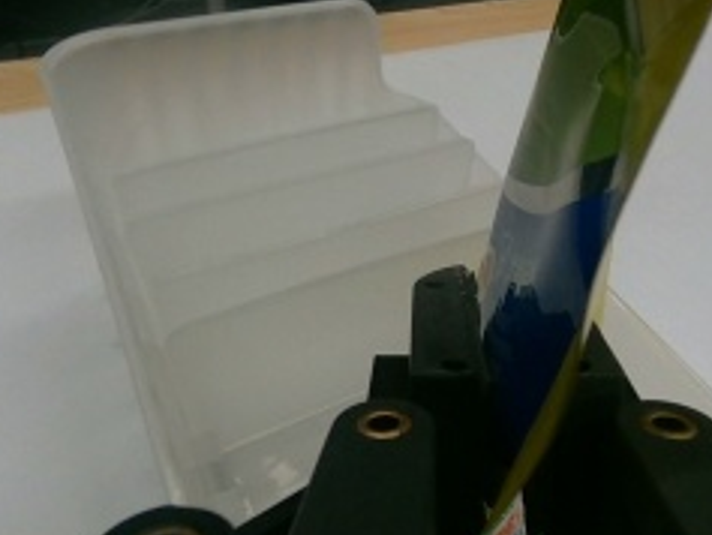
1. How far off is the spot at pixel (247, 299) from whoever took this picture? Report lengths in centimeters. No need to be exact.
Estimated at 20 centimeters.
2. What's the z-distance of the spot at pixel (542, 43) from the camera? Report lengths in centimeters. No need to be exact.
It's about 44 centimeters away.
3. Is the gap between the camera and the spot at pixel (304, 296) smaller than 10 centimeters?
No
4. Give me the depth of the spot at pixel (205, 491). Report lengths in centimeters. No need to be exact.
20 centimeters, roughly.
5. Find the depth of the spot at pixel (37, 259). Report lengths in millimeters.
About 284 millimeters from the camera.
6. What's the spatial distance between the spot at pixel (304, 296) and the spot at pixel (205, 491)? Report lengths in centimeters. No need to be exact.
About 7 centimeters.
